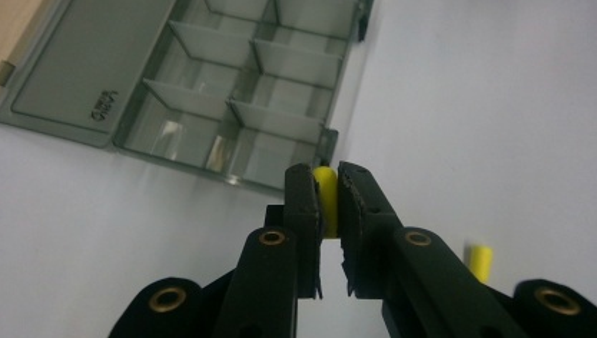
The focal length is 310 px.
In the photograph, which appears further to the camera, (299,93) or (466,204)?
(299,93)

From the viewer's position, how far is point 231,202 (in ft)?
0.746

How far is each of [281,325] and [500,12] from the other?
0.318 m

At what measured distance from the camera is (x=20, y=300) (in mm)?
215

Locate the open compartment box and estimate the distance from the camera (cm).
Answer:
(238,98), 21.7 cm

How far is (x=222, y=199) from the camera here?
22.8cm

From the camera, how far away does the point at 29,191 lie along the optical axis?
23.4cm

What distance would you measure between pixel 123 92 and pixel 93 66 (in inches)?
2.18

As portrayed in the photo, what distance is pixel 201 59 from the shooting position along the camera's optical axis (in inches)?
10.12

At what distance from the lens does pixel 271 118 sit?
21.0 cm

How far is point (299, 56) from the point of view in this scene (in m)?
0.218

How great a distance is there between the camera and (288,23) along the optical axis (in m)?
0.260

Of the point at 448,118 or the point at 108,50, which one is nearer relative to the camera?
the point at 448,118

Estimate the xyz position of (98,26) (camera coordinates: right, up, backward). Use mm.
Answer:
(-175, 124, -269)

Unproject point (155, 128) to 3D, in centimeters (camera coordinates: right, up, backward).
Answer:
(-11.2, 3.2, -24.3)

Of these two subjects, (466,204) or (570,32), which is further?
(570,32)

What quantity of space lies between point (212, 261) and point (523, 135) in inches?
9.76

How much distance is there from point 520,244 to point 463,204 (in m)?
0.045

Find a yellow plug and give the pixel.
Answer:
(324, 198)
